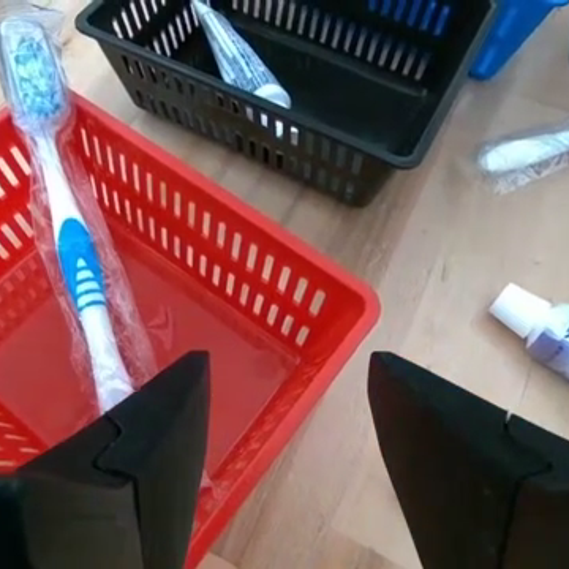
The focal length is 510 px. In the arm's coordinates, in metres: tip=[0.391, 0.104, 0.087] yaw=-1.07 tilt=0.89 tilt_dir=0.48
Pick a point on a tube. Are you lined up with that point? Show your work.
Tube: pixel (234, 57)
Spot straight below the gripper: (281, 423)
Error right in the picture ~ -0.014 m
Error up in the picture ~ 0.181 m
Picture right, in the arm's axes = (cos(yaw), sin(yaw)) = (cos(-1.07), sin(-1.07)) = (0.480, -0.877)
Picture up, in the arm's axes = (-sin(yaw), cos(yaw)) = (0.877, 0.480)
Move = error right * picture right + error up * picture up = -0.014 * (0.480, -0.877) + 0.181 * (0.877, 0.480) = (0.152, 0.099) m
New position = tip + move = (0.391, 0.104) + (0.152, 0.099) = (0.543, 0.203) m
Length of the move = sqrt(0.152**2 + 0.099**2) = 0.181 m
Lined up (within 0.02 m)? 0.181 >= 0.02, so no
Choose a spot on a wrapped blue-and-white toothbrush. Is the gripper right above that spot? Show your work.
Wrapped blue-and-white toothbrush: pixel (78, 271)
Spot straight below the gripper: (281, 423)
Error right in the picture ~ -0.066 m
Error up in the picture ~ 0.054 m
Picture right, in the arm's axes = (cos(yaw), sin(yaw)) = (cos(-1.07), sin(-1.07)) = (0.480, -0.877)
Picture up, in the arm's axes = (-sin(yaw), cos(yaw)) = (0.877, 0.480)
Move = error right * picture right + error up * picture up = -0.066 * (0.480, -0.877) + 0.054 * (0.877, 0.480) = (0.016, 0.084) m
New position = tip + move = (0.391, 0.104) + (0.016, 0.084) = (0.407, 0.188) m
Length of the move = sqrt(0.016**2 + 0.084**2) = 0.086 m
Lined up (within 0.02 m)? 0.086 >= 0.02, so no
